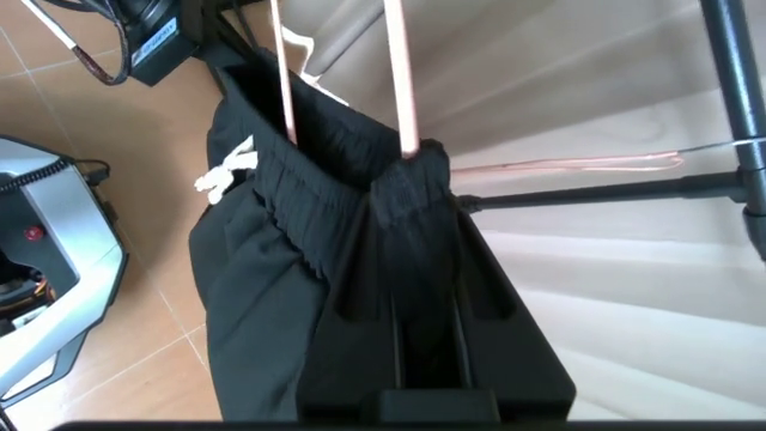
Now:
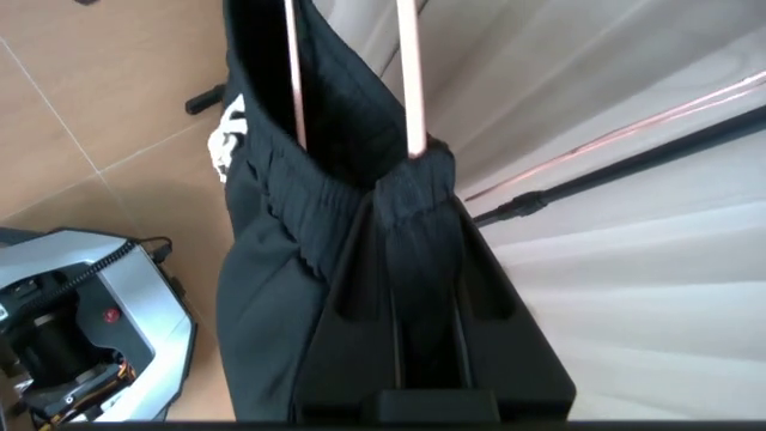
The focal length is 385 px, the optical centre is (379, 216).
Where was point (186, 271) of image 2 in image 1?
[120, 196]
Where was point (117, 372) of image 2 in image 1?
[34, 290]
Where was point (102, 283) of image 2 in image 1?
[26, 198]
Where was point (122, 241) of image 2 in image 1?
[54, 158]
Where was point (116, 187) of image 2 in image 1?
[49, 93]
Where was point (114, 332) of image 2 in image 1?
[35, 250]
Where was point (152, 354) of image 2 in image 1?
[76, 279]
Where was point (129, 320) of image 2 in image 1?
[54, 240]
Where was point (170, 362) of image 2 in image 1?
[95, 287]
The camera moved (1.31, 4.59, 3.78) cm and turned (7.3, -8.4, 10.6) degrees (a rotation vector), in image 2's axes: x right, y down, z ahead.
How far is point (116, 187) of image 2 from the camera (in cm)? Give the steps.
In image 1: (49, 93)
Lens distortion: small
Without the rotation = (49, 93) rotated by (-7.3, 8.4, -10.6) degrees = (132, 204)
Shift in y = 204 - 187 = 17 px
Pixels from centre = 204 - 216 = -12 px
Depth = (focal length * move down - pixels from centre * move ahead) / shift = (385 * 4.59 - (-12) * 3.78) / 17 = (1767.15 - (-45.36)) / 17 = 1812.51 / 17 = 106.6 cm
